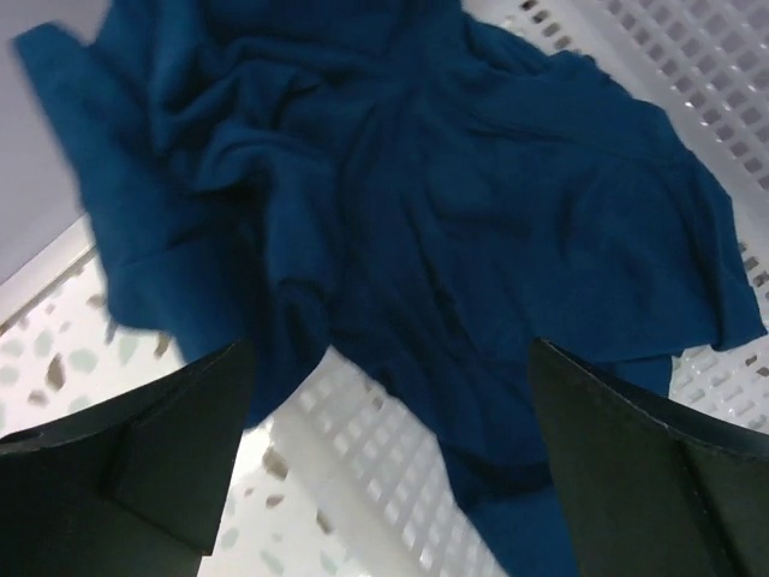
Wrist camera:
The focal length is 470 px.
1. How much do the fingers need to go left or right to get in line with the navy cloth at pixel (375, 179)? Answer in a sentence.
That's 0.8 centimeters left.
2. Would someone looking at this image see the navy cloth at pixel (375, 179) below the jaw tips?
No.
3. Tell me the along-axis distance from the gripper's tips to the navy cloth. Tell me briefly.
10.5 centimeters more.
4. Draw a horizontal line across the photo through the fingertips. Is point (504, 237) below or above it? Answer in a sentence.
In the photo, point (504, 237) is above the fingertips.
